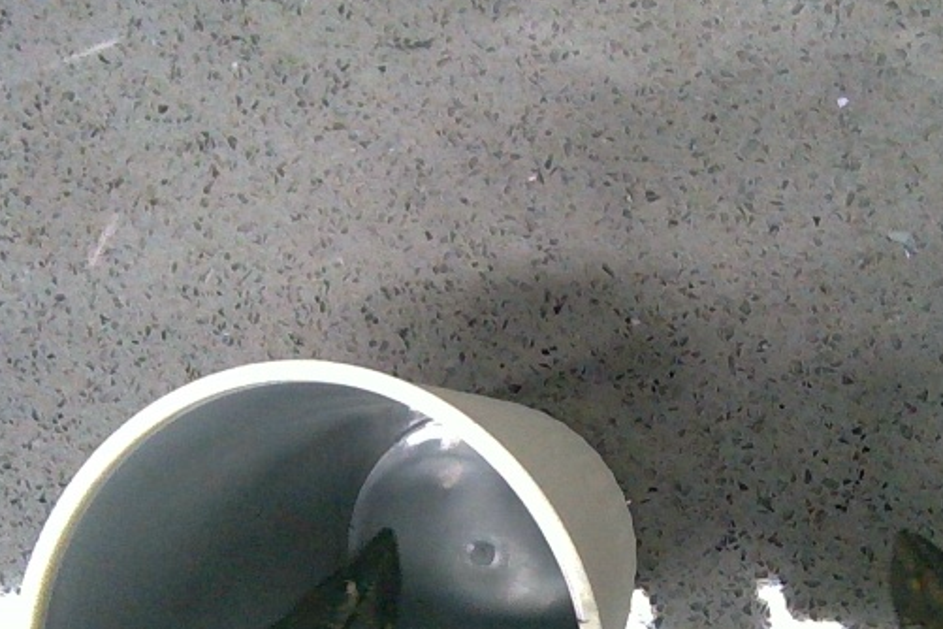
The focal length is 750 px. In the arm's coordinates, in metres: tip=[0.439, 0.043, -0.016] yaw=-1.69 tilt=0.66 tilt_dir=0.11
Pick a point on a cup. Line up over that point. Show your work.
Cup: pixel (211, 541)
Going straight down, the gripper lands at: (628, 548)
Error right in the picture ≈ -0.073 m
Error up in the picture ≈ -0.003 m
Picture right, in the arm's axes = (cos(yaw), sin(yaw)) = (cos(-1.69), sin(-1.69)) = (-0.119, -0.993)
Picture up, in the arm's axes = (-sin(yaw), cos(yaw)) = (0.993, -0.119)
Move = error right × picture right + error up × picture up = -0.073 × (-0.119, -0.993) + (-0.003) × (0.993, -0.119) = (0.006, 0.073) m
Target = tip + move = (0.439, 0.043) + (0.006, 0.073) = (0.445, 0.116) m
Length of the move = √(0.006² + 0.073²) = 0.073 m
Lined up before the move (within 0.02 m)? 0.073 ≥ 0.02, so no
